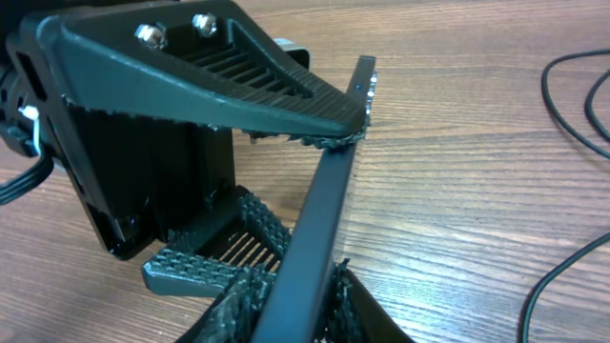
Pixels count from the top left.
How much distance separates the camera from point x=218, y=186? Roughly is fine. Spell it out.
Answer:
Sixteen centimetres.
How much distance separates the camera from point x=403, y=326? Roughly is fine. Spell it out.
Answer:
Twenty-three centimetres.
How much distance separates the camera from point x=465, y=258? Roughly is fine. Spell it out.
Answer:
Twenty-five centimetres.
How much distance separates the camera from point x=354, y=214? Roughly is fine. Spell it out.
Answer:
Twenty-nine centimetres.
How much distance separates the camera from point x=120, y=80? Roughly is fine. Spell it out.
Answer:
Eight centimetres.
How much distance separates the camera from point x=441, y=205? Roughly is fine. Spell it out.
Answer:
Twenty-eight centimetres.
camera to point x=582, y=267 distance pls
Roughly is fine. Spell it out.
Answer:
Twenty-four centimetres.
Based on this photo, what's the distance between point x=218, y=186 and point x=465, y=258? Roughly is fine. Spell it out.
Answer:
Twenty-one centimetres.
